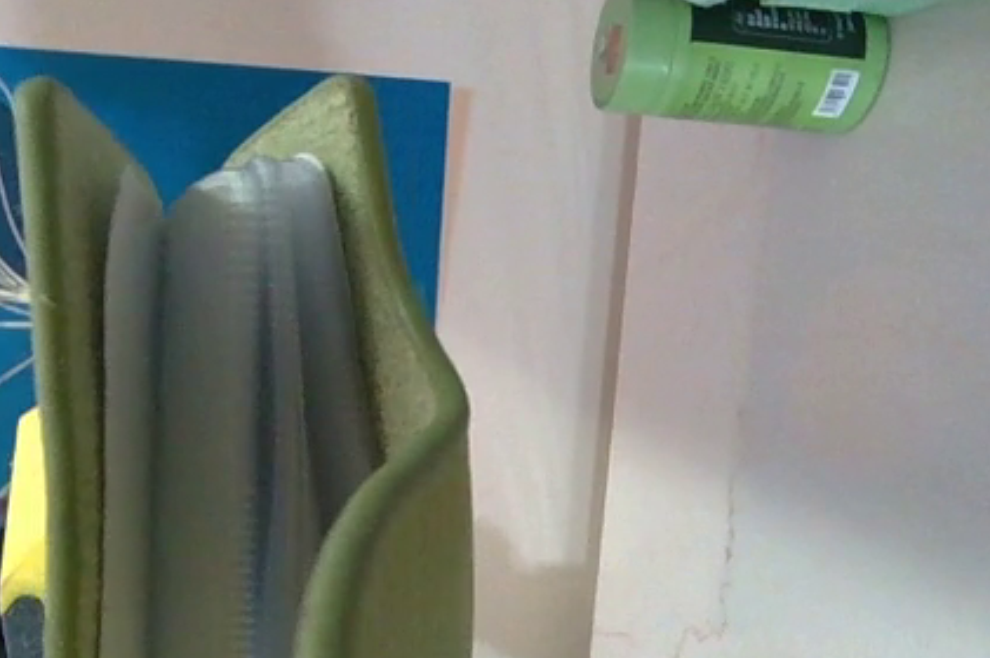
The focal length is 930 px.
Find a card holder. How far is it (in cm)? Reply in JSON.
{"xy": [248, 487], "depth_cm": 11.0}
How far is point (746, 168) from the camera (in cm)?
47.7
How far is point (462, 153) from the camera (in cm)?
67.1
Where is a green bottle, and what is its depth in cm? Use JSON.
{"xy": [741, 52], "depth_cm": 35.2}
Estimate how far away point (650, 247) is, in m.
0.612
